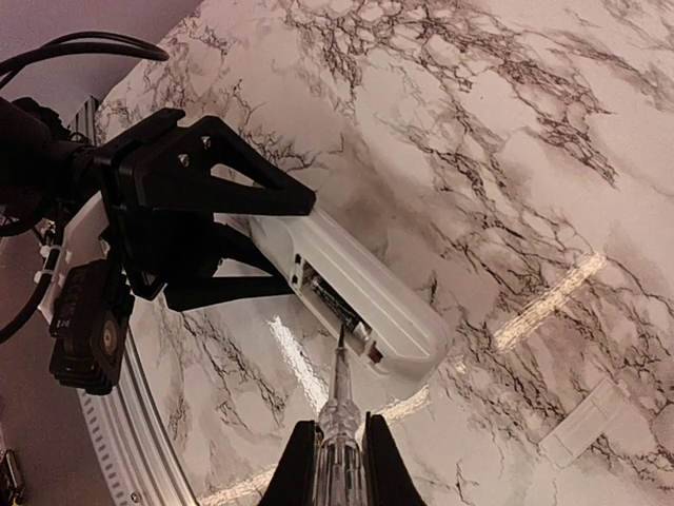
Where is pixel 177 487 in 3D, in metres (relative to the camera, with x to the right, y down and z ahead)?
(-0.128, 0.201, 0.245)

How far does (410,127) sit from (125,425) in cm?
36.2

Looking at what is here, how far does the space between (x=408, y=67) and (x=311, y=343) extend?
0.718ft

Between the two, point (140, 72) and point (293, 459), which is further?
point (140, 72)

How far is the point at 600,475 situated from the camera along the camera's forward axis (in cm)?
13.9

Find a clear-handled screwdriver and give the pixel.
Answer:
(339, 390)

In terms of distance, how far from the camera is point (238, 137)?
181 mm

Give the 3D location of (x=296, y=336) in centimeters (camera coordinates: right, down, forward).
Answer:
(-2.2, 5.8, 23.9)

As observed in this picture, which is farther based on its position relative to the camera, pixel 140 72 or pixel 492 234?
pixel 140 72

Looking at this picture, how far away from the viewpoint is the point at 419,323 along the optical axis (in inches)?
5.05

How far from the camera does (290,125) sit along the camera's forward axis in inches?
11.38

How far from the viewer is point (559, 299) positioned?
178 mm

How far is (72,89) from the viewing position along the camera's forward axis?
1.590 ft

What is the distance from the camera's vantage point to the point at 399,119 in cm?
24.9

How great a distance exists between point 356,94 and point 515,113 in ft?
0.405

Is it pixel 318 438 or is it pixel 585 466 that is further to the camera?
pixel 585 466

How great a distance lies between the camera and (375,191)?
242 millimetres

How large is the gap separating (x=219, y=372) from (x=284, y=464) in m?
0.206

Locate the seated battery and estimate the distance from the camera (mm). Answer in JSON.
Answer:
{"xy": [335, 306], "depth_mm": 163}
